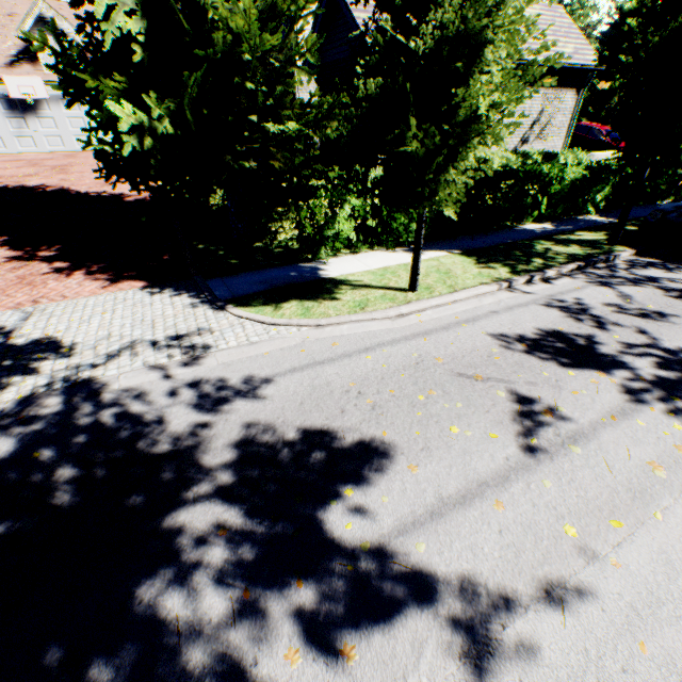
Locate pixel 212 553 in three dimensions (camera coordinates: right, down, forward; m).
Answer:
(-1.12, 1.86, 2.98)

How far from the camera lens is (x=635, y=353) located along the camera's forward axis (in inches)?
217

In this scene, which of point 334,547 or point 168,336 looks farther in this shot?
point 168,336

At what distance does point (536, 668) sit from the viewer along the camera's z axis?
2354mm

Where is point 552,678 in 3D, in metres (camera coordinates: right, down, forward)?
(1.44, 2.29, 2.31)

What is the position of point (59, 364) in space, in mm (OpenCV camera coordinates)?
(-4317, 367, 5223)

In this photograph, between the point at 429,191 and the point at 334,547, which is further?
the point at 429,191

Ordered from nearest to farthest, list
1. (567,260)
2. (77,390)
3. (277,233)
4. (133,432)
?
(133,432) < (77,390) < (567,260) < (277,233)

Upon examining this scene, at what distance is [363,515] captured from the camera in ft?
10.7

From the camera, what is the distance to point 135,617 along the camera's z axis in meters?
2.60

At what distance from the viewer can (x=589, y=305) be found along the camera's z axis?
22.7 feet

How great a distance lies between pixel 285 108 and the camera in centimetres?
707

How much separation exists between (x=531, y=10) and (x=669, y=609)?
2030cm

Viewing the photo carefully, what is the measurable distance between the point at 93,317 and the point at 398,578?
22.2 ft

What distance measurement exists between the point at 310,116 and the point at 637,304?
8435 millimetres

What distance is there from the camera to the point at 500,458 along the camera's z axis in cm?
381

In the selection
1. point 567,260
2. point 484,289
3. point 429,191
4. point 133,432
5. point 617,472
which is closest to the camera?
point 617,472

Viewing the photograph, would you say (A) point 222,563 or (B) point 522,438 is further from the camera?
(B) point 522,438

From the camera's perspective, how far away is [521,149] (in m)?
14.8

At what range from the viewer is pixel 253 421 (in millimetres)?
4270

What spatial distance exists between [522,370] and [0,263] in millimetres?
11633

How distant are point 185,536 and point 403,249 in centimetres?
838

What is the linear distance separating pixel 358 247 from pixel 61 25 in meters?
23.6
